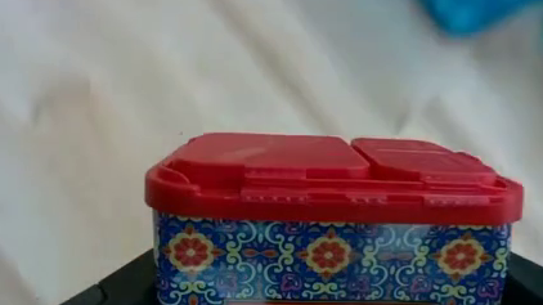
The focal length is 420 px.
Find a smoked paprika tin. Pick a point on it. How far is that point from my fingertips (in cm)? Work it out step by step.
Where the fingertips would meet: pixel (324, 251), depth ≈ 10.9 cm
Smoked paprika tin: pixel (332, 240), depth ≈ 6.6 cm
Forward = object depth − fingertip depth = 6.6 − 10.9 = -4.3 cm
Right of the fingertips ≈ -0.3 cm
Down from the fingertips ≈ -0.9 cm
Straight-line distance = √(forward² + right² + down²) = √((-4.3)² + (-0.3)² + (-0.9)²) = 4.4 cm
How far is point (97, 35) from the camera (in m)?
0.23
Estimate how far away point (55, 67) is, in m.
0.22
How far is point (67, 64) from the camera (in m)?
0.23
